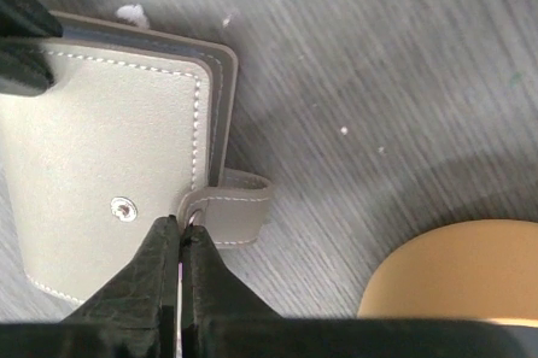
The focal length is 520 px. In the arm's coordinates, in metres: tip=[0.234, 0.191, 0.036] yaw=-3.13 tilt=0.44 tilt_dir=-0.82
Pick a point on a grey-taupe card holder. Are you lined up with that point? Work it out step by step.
Grey-taupe card holder: pixel (110, 142)
Going straight down, the gripper lands at: (208, 182)
Gap right in the image ≈ -0.024 m
Gap up in the image ≈ 0.022 m
Image right, in the arm's axes = (cos(yaw), sin(yaw)) = (cos(-3.13), sin(-3.13)) = (-1.000, -0.012)
Image up, in the arm's axes = (-sin(yaw), cos(yaw)) = (0.012, -1.000)
Move = gap right · image right + gap up · image up = -0.024 · (-1.000, -0.012) + 0.022 · (0.012, -1.000) = (0.024, -0.022) m
Goal = tip + move = (0.234, 0.191) + (0.024, -0.022) = (0.258, 0.169) m
Distance to move = √(0.024² + (-0.022)²) = 0.033 m
Lined up (within 0.02 m)? 0.033 ≥ 0.02, so no
